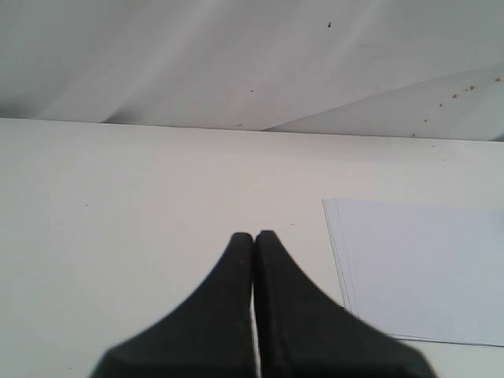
Input: Is it a move to the right to line the TCP up with the paper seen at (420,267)? Reply YES or NO.
Output: YES
Input: how far forward along the tool axis is the paper relative to the finger tips
In m, please.
Output: About 0.243 meters
